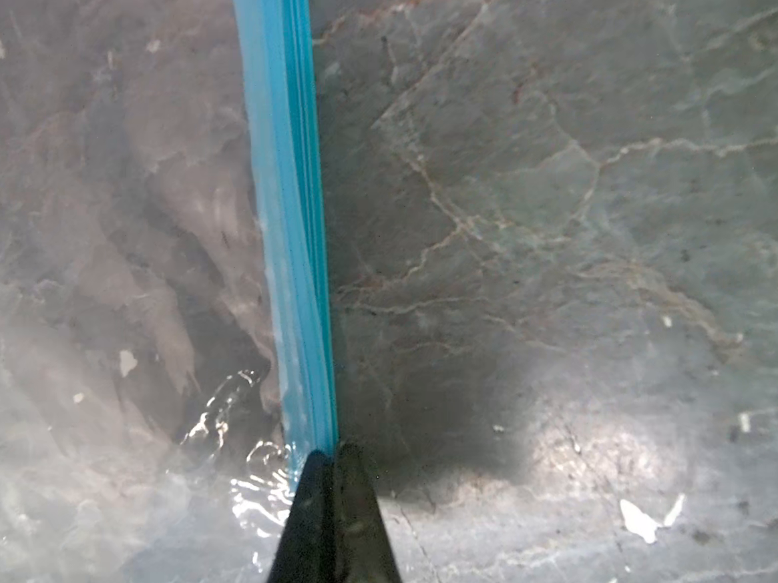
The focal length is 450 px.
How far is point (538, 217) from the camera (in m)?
0.08
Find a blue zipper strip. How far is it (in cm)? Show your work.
Position in the image: (293, 292)
Edge pixels: (252, 165), (318, 158)
Size in the image = √((318 − 252)² + (165 − 158)²) = 66 px
Physical size ≈ 1.3 cm
Distance from the camera = focal length × physical size / size in the image = 450 × 1.3 / 66 = 8.9 cm
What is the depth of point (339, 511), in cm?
7.6
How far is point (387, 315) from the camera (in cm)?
8.7
